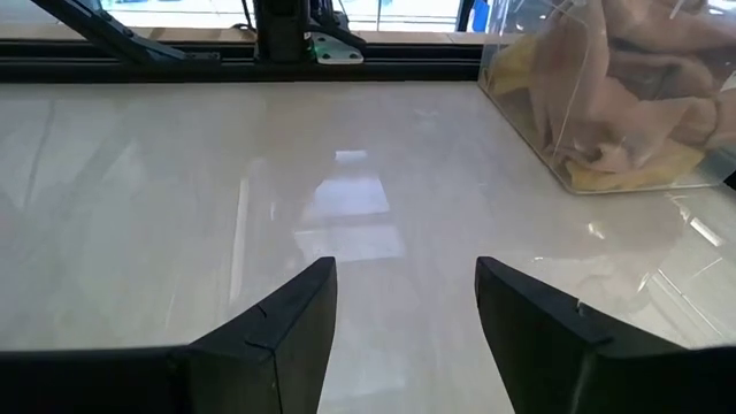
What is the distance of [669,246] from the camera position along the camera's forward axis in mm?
261

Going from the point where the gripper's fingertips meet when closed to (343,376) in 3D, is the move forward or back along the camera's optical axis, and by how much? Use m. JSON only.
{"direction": "forward", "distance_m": 0.067}

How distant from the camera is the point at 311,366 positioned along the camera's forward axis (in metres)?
0.08

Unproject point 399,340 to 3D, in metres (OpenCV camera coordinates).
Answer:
(0.014, 0.068, 0.192)

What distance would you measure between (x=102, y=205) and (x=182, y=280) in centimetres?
9.6

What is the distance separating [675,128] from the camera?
0.898ft

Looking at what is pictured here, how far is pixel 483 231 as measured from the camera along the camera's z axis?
0.853 ft

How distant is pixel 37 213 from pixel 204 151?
0.378ft

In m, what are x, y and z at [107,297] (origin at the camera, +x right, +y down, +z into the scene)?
(-0.142, 0.048, 0.199)

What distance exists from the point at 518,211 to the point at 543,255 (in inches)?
1.76

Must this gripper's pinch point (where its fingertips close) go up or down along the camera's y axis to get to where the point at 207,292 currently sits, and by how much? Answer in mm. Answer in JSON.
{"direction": "down", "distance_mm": 28}

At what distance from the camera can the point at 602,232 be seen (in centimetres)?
26.8

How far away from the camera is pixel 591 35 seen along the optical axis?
0.856 ft

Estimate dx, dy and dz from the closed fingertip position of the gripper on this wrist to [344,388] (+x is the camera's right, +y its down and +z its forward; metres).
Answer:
(-0.024, 0.065, 0.063)

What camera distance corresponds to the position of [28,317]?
186mm

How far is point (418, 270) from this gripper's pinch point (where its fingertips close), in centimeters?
12.2

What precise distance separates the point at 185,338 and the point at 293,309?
0.14 m

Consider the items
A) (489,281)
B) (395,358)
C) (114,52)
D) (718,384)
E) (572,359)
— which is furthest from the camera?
(114,52)

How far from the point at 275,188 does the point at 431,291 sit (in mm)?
138

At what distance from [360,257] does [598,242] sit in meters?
0.17

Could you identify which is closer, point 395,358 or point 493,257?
point 395,358

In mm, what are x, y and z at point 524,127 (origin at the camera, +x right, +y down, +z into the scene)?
(147, -78, 361)

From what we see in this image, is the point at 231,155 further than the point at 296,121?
No

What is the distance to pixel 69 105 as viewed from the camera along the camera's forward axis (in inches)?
13.76

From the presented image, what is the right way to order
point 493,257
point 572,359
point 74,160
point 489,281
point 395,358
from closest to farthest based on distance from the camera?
point 572,359
point 489,281
point 395,358
point 493,257
point 74,160

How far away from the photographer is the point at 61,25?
451mm

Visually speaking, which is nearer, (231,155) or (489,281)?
(489,281)
